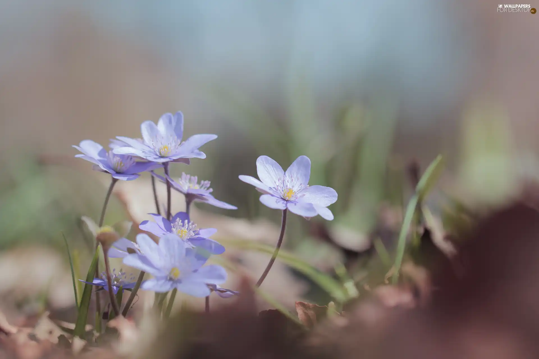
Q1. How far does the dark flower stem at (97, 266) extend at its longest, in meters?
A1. It measures roughly 0.036m.

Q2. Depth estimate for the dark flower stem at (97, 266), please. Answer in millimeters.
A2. Close to 105mm.

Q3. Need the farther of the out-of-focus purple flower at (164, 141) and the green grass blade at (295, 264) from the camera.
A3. I'd go with the green grass blade.

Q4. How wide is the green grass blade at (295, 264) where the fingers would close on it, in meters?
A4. I'd estimate 0.003m.

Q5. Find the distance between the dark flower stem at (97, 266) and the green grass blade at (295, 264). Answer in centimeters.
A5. I get 5.6cm.

